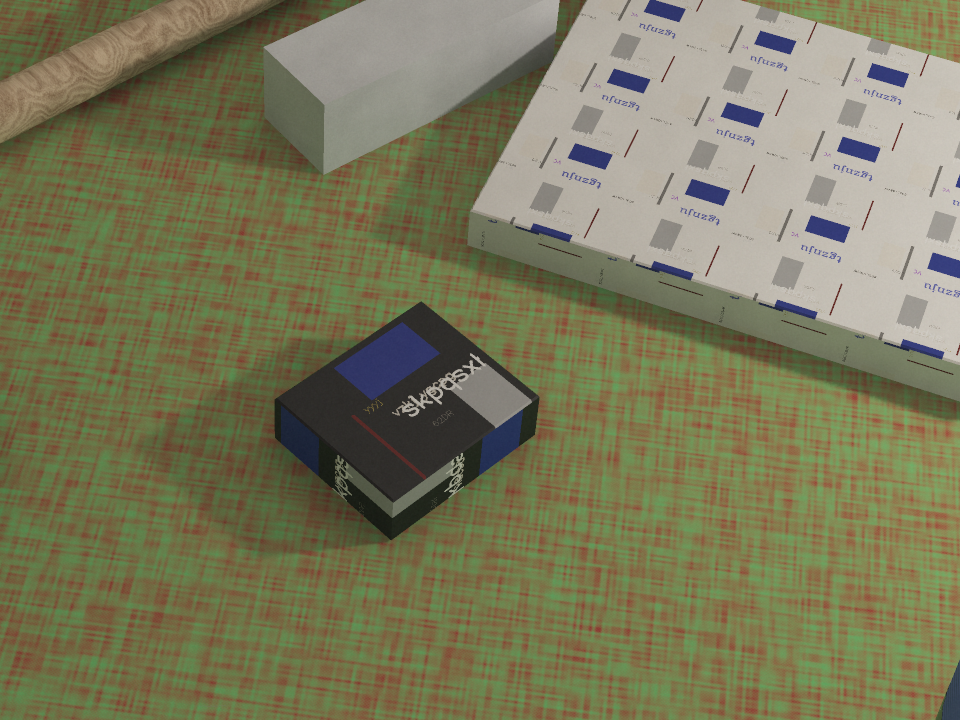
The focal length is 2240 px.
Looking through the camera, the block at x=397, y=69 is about 1.002m away.
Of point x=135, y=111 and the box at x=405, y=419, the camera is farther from point x=135, y=111.
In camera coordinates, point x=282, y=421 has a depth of 0.900m.
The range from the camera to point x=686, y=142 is 1.012m.
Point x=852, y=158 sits 1.012m from the camera.
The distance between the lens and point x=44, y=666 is 0.836m.
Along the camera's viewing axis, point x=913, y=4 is 1.122m out.
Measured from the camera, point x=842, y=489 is 0.915m away.
